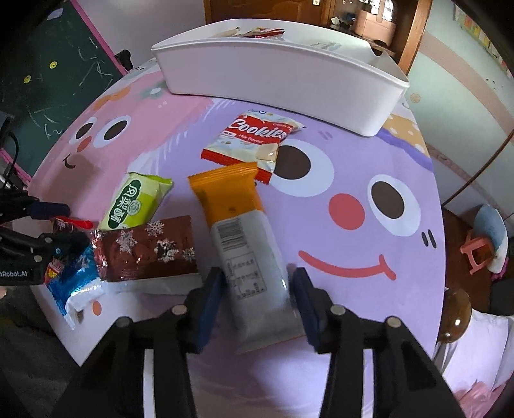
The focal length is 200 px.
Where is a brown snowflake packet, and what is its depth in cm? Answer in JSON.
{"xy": [147, 250], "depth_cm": 11.0}
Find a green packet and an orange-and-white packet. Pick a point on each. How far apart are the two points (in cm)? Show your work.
Green packet: pixel (135, 202), depth: about 13.2 cm
Orange-and-white packet: pixel (237, 225), depth: about 12.0 cm
Difference across the image: about 8.5 cm
Depth difference = 13.2 - 12.0 = 1.2 cm
Total distance = sqrt(difference across the image^2 + depth difference^2) = sqrt(8.5^2 + 1.2^2) = 8.6 cm
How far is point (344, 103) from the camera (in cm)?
15.9
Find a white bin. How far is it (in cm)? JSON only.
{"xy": [279, 83], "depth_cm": 16.9}
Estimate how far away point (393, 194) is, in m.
0.156
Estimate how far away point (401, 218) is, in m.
0.145
